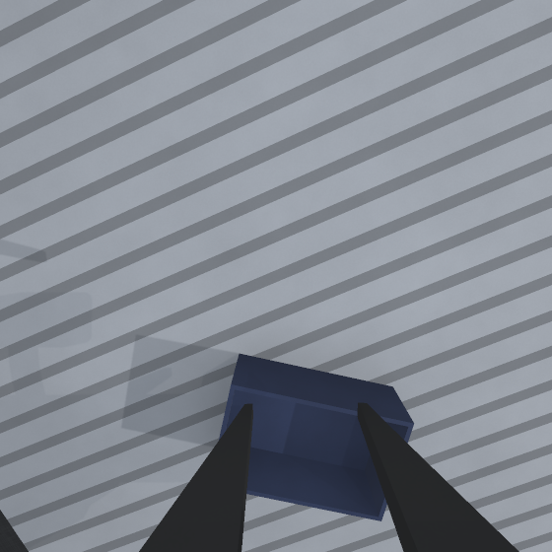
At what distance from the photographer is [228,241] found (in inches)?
8.77

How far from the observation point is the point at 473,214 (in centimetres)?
21.8

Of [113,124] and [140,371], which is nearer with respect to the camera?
[113,124]

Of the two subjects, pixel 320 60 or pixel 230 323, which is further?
pixel 230 323

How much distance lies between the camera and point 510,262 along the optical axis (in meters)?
0.223

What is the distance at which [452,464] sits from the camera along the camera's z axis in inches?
9.89

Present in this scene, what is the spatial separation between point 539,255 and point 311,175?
0.455 ft

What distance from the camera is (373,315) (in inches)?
9.09

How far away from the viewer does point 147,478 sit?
0.841 ft

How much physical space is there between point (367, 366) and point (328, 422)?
0.043 meters

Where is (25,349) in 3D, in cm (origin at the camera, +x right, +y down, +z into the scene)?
(-15.4, 4.5, 23.8)

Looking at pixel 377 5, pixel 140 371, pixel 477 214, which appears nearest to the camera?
pixel 377 5

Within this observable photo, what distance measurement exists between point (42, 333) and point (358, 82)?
0.233 meters

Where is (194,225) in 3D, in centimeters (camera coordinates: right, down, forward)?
(-4.6, -2.9, 22.1)

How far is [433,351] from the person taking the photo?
23.5cm

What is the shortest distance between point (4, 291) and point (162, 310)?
94 mm

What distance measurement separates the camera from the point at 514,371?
0.237 metres
